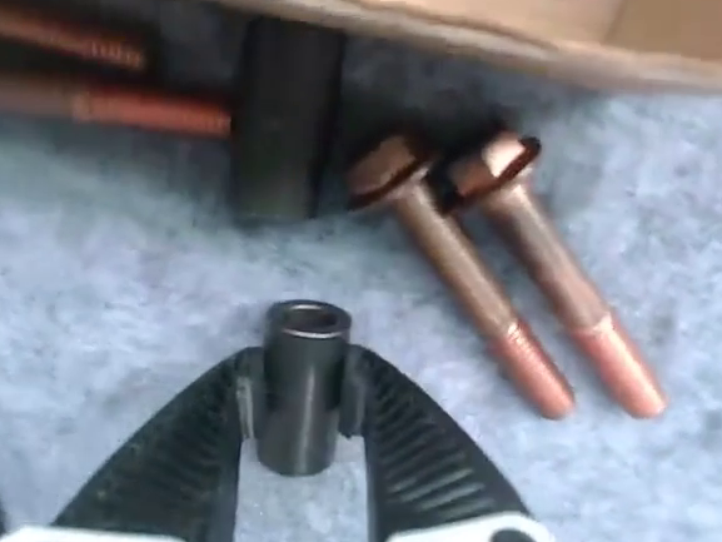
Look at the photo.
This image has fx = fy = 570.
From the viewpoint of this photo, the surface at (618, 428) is 5.3 in away.
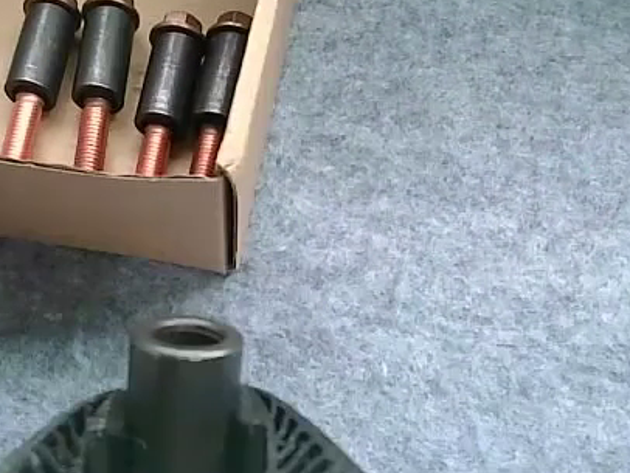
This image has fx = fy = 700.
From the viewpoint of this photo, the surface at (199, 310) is 8.7 in away.
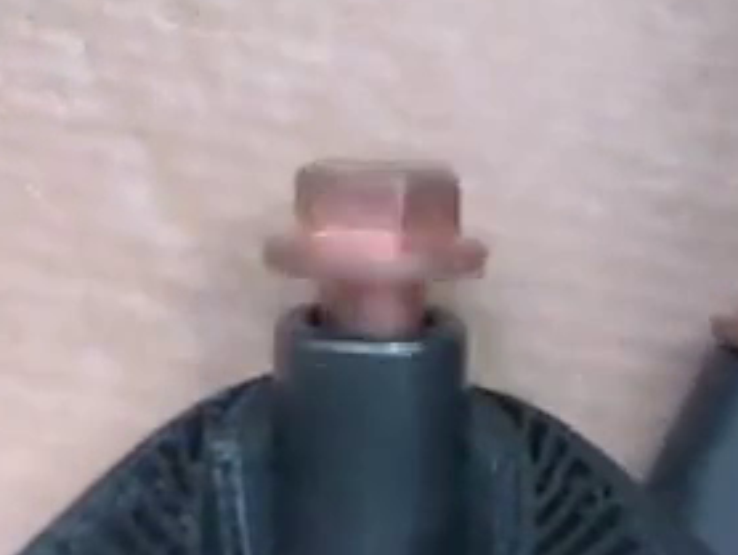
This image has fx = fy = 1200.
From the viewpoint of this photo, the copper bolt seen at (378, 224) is 4.3 in away.
